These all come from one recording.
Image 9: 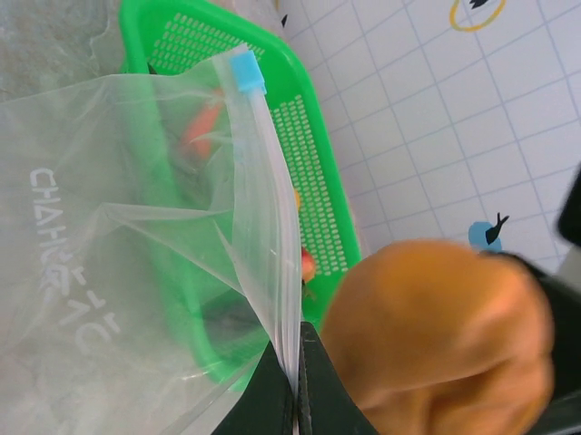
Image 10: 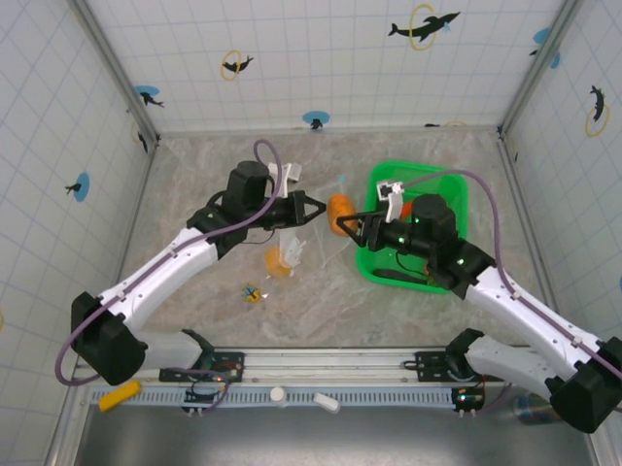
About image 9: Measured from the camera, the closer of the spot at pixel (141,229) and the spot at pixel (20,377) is the spot at pixel (20,377).
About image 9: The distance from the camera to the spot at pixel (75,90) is 336 mm.
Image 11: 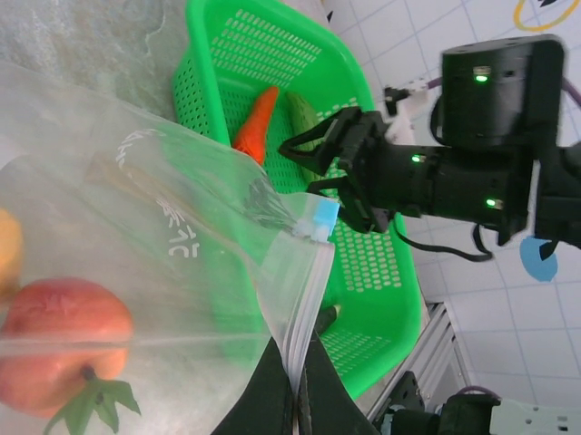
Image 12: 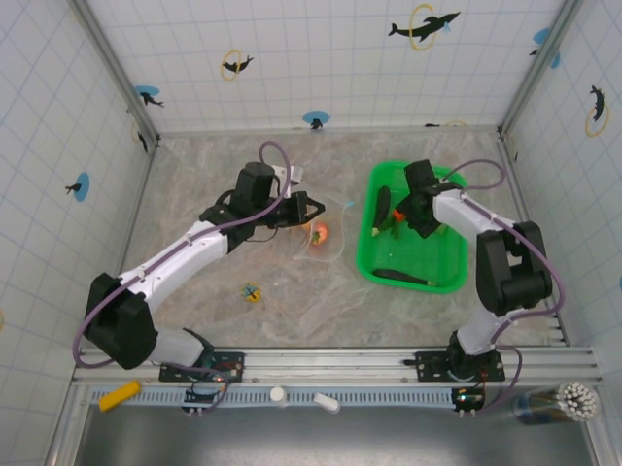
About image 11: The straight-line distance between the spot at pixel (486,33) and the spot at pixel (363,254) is 424 mm.
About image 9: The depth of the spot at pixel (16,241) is 271 mm.
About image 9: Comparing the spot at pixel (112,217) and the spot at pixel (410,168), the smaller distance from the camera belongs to the spot at pixel (112,217).
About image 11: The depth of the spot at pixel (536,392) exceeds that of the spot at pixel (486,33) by 95 mm.
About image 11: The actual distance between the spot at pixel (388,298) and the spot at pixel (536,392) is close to 474 mm.
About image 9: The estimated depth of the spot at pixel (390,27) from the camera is 633 mm.
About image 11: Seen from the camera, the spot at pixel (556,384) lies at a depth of 637 mm.
